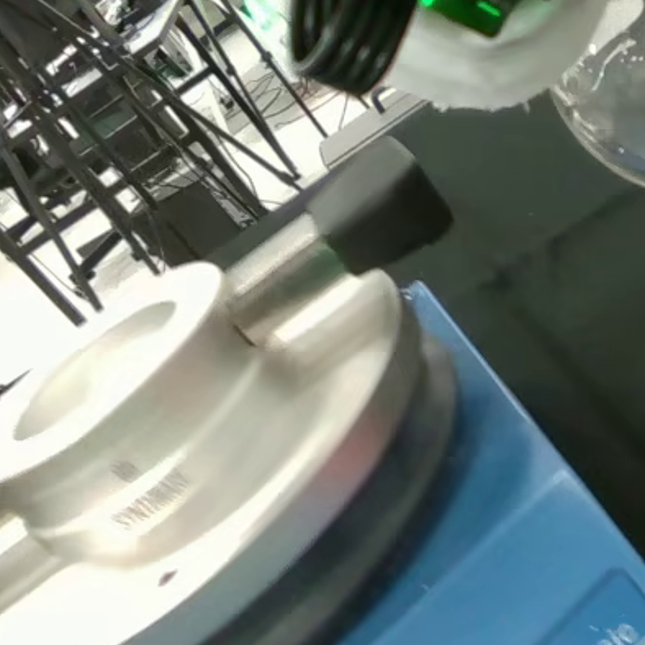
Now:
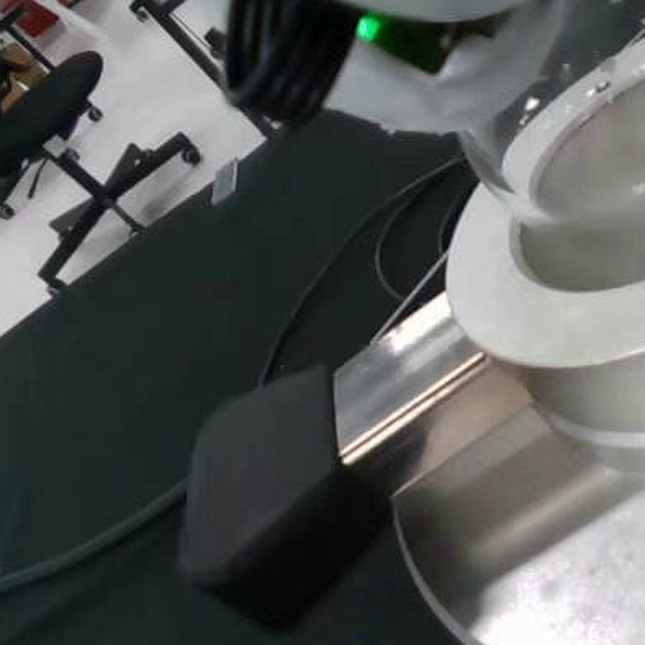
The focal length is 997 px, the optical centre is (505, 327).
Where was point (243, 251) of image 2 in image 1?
hidden
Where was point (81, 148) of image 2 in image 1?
out of view
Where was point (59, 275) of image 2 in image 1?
out of view
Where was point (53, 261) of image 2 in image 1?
out of view
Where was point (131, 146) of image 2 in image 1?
out of view
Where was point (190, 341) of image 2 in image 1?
out of view
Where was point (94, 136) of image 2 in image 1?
out of view
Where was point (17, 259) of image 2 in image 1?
out of view
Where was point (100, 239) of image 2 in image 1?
out of view
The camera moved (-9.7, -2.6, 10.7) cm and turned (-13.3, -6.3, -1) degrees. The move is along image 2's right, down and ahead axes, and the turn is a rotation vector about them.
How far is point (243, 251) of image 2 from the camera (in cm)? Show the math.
Same point in image 1: hidden, so can't triangulate
Depth by eye ≈ 57.4 cm
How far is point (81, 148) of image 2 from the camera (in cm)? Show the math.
Same point in image 1: out of view, so can't triangulate
Depth by eye ≈ 399.5 cm
